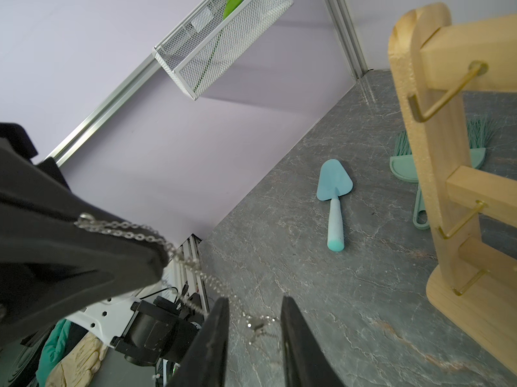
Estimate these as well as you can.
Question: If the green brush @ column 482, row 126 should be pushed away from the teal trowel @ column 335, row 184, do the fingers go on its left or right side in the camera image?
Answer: left

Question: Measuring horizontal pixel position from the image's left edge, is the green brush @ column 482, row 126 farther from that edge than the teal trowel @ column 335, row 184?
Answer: yes

